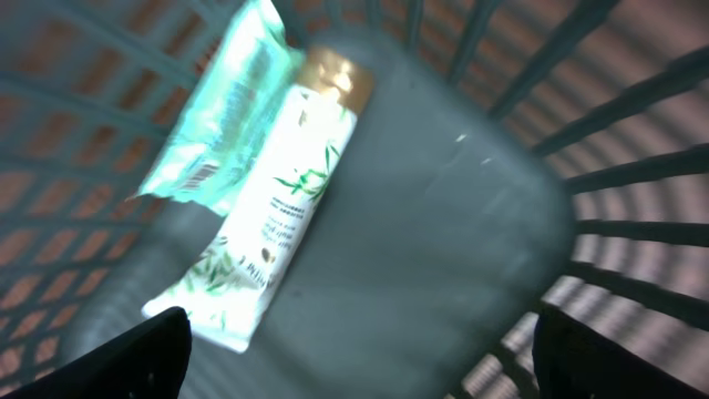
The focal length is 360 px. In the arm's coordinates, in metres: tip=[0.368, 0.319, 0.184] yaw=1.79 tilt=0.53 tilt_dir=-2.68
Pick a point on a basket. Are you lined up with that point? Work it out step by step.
Basket: at (569, 77)
Where the gripper would land: (385, 261)
Offset right in the image ≈ 0.080 m
Offset up in the image ≈ 0.088 m
Image right, in the arm's axes = (cos(yaw), sin(yaw)) = (cos(1.79), sin(1.79)) = (-0.217, 0.976)
Image up, in the arm's axes = (-sin(yaw), cos(yaw)) = (-0.976, -0.217)
Move = offset right · image right + offset up · image up = 0.080 · (-0.217, 0.976) + 0.088 · (-0.976, -0.217) = (-0.103, 0.059) m
New position = tip + move = (0.368, 0.319) + (-0.103, 0.059) = (0.265, 0.378) m
Distance to move = √((-0.103)² + 0.059²) = 0.119 m
Lined up (within 0.02 m)? 0.119 ≥ 0.02, so no
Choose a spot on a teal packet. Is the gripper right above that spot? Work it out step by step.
Teal packet: at (207, 156)
Where the gripper would land: (385, 261)
Offset right in the image ≈ -0.101 m
Offset up in the image ≈ 0.063 m
Image right, in the arm's axes = (cos(yaw), sin(yaw)) = (cos(1.79), sin(1.79)) = (-0.217, 0.976)
Image up, in the arm's axes = (-sin(yaw), cos(yaw)) = (-0.976, -0.217)
Move = offset right · image right + offset up · image up = -0.101 · (-0.217, 0.976) + 0.063 · (-0.976, -0.217) = (-0.040, -0.112) m
New position = tip + move = (0.368, 0.319) + (-0.040, -0.112) = (0.328, 0.207) m
Distance to move = √((-0.040)² + (-0.112)²) = 0.119 m
Lined up (within 0.02 m)? 0.119 ≥ 0.02, so no
